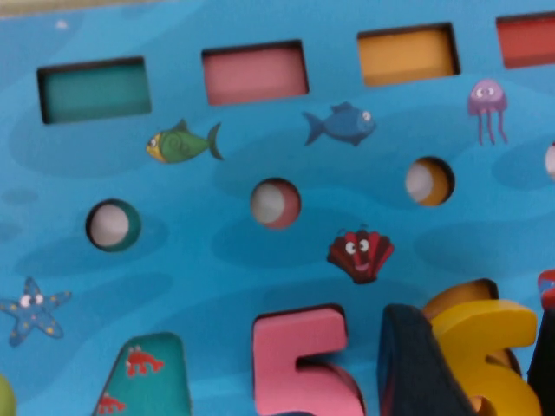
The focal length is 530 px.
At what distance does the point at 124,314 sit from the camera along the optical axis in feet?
0.379

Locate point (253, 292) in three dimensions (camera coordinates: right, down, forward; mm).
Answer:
(-6, 18, 118)

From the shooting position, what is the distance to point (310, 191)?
12.0 centimetres

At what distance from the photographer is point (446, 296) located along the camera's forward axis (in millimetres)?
123

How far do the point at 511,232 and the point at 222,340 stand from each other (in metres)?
0.071

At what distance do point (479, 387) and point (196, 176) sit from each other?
7.3cm

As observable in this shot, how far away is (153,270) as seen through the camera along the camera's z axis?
0.116 meters

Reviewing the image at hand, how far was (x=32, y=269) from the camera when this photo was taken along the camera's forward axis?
0.373ft

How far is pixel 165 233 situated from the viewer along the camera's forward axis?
0.117m

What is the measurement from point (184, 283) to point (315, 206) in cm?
3.4

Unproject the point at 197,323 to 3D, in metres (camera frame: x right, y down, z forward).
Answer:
(-0.018, 0.025, 0.117)

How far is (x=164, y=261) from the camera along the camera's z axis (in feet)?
0.382

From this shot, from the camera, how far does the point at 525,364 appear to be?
12.0 centimetres

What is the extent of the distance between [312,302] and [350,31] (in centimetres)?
6.3

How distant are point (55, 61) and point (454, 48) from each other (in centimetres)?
9.1

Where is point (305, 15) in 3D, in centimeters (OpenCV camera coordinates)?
(0.6, -4.6, 12.3)

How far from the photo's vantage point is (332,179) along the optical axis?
12.1 centimetres

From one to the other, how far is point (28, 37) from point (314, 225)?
0.245ft
